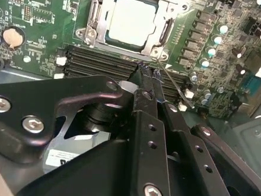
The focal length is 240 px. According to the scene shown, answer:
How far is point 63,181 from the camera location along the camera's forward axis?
6.3cm

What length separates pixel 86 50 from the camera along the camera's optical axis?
25.4 cm

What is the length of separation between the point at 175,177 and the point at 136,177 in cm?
2.2

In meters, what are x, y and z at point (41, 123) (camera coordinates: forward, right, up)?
(0.072, -0.027, -0.008)

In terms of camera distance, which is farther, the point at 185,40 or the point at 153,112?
the point at 185,40

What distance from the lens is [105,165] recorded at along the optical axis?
0.074 meters

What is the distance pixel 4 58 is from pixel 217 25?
0.766 ft

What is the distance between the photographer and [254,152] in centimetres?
22.5

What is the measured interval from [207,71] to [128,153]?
0.710 feet

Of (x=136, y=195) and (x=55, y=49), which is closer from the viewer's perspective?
(x=136, y=195)

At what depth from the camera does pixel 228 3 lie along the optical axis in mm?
216

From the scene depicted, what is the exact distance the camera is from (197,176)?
0.078 meters

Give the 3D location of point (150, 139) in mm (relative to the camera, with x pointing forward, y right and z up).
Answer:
(85, 7, -15)

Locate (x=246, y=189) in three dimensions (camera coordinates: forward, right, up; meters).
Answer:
(0.092, 0.045, -0.035)

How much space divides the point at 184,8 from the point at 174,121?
0.157m

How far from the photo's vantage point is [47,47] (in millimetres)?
253

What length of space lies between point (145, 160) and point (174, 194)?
0.047ft

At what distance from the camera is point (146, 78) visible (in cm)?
14.4

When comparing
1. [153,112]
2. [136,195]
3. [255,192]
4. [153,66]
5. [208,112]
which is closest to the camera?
[136,195]

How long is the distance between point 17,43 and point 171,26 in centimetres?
16.1

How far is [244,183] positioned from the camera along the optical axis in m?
0.093

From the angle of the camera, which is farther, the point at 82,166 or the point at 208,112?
the point at 208,112

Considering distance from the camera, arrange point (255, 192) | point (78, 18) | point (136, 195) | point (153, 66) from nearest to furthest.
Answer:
point (136, 195) < point (255, 192) < point (78, 18) < point (153, 66)
